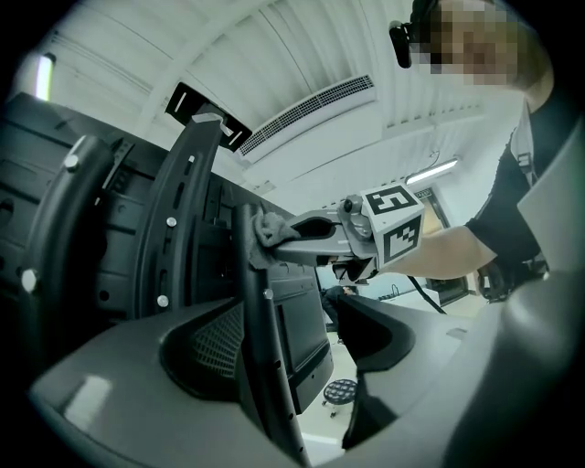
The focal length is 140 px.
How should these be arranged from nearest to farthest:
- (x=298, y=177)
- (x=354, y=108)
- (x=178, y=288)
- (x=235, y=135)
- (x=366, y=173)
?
(x=178, y=288) → (x=235, y=135) → (x=354, y=108) → (x=298, y=177) → (x=366, y=173)

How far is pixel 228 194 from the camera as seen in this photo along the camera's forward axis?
1.191 ft

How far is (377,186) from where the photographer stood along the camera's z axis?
2.771 metres

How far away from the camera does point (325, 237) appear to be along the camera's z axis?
0.173 meters

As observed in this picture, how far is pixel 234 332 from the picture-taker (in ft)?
0.232

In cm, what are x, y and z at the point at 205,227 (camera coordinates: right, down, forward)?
(-12.3, -0.6, 17.8)

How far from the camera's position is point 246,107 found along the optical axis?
1.038 meters

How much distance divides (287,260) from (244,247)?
60 millimetres

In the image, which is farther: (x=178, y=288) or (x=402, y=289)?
(x=402, y=289)

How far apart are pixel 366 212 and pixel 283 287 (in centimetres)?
20.3

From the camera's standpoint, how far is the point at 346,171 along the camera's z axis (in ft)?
7.264

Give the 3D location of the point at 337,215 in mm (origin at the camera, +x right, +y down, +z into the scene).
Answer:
(70, -24, 204)

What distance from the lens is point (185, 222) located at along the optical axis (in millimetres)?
150

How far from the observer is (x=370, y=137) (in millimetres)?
1234

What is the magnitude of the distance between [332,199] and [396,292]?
2.611 meters

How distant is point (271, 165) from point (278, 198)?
122.4 centimetres

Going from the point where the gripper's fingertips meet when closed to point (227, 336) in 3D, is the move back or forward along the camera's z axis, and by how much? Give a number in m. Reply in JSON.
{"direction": "back", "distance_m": 0.048}

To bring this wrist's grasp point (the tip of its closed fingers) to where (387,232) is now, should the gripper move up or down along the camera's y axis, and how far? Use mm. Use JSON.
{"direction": "up", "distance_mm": 52}

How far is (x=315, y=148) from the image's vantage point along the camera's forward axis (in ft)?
4.399

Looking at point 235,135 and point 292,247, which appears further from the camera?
point 235,135

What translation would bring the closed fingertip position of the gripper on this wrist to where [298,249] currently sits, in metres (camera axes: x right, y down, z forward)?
(0.000, -0.031, 0.052)

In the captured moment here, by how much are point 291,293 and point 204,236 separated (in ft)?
0.661

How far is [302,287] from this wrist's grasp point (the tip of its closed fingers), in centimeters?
22.1

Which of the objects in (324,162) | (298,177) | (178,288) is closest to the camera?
(178,288)

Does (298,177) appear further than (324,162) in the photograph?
Yes

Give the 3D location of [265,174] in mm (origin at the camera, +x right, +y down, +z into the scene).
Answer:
(-315, -689, 1579)

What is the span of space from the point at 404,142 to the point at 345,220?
2657mm
